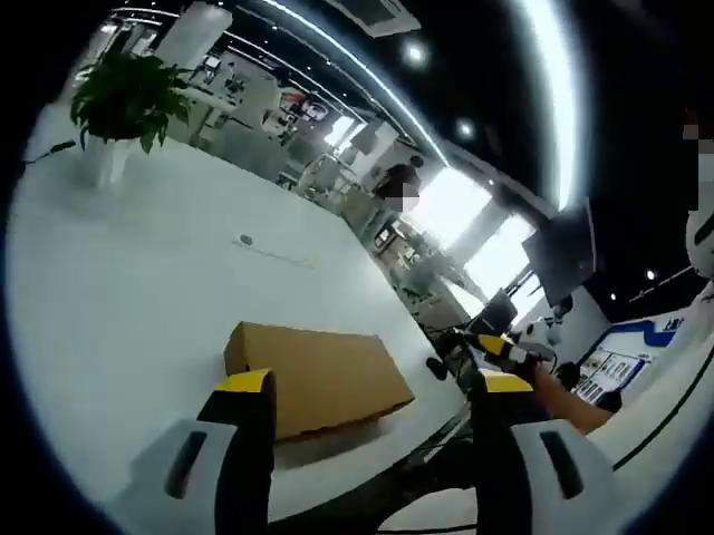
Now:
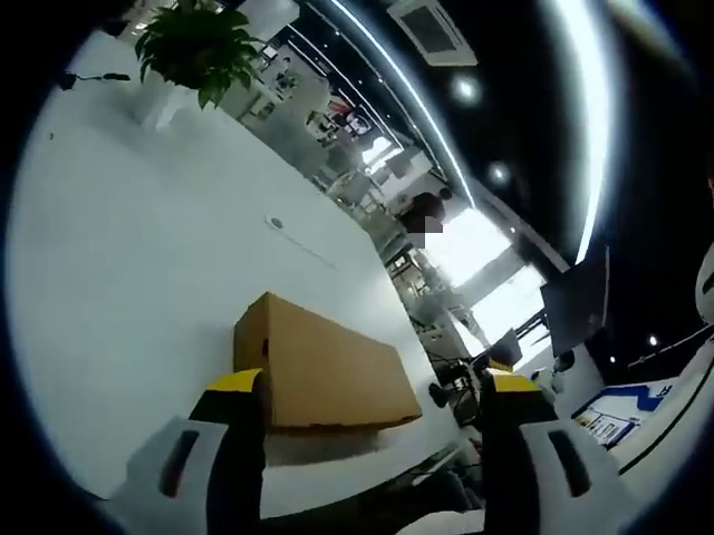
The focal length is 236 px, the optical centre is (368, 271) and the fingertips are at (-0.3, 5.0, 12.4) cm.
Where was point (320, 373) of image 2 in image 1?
[303, 385]
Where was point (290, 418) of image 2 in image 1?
[282, 431]
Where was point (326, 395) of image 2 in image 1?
[312, 403]
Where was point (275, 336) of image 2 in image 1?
[253, 361]
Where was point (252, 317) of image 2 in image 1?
[234, 344]
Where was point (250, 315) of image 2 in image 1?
[233, 343]
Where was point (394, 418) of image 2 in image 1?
[385, 407]
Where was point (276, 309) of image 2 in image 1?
[251, 336]
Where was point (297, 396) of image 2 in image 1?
[287, 408]
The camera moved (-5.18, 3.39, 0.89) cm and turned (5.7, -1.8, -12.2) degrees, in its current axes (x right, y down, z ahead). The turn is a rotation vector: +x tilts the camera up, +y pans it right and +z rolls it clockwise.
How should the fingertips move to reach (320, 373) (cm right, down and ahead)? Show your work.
Same point in image 1: (303, 385)
Lens distortion: too large to triangulate
Estimated depth ≈ 25.0 cm
Right of the camera ≈ -5.5 cm
Down from the camera ≈ 11.8 cm
From the fingertips = (right, down, depth) − fingertips = (-5.5, 11.8, 25.0) − (-0.3, 5.0, 12.4) = (-5.2, 6.8, 12.6) cm
Is that point where the fingertips would close? no
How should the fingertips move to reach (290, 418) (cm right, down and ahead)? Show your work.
Same point in image 1: (282, 431)
Lens distortion: too large to triangulate
Estimated depth ≈ 17.5 cm
Right of the camera ≈ -7.1 cm
Down from the camera ≈ 13.3 cm
From the fingertips = (right, down, depth) − fingertips = (-7.1, 13.3, 17.5) − (-0.3, 5.0, 12.4) = (-6.8, 8.3, 5.1) cm
Is that point where the fingertips would close? no
